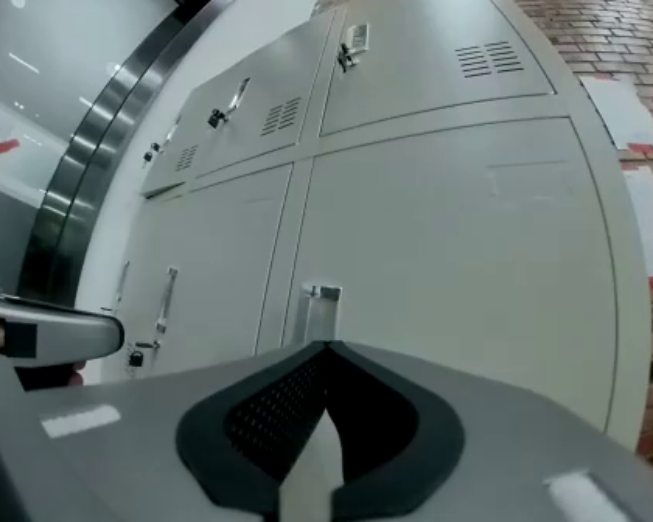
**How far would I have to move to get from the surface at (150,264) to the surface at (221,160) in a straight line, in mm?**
About 262 millimetres.

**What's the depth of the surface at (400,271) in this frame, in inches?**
About 7.1 inches.

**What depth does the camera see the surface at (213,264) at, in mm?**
About 305 millimetres.

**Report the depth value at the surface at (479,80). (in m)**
About 0.170 metres.

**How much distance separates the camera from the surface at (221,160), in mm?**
About 374 millimetres.

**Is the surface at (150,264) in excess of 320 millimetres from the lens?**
Yep.

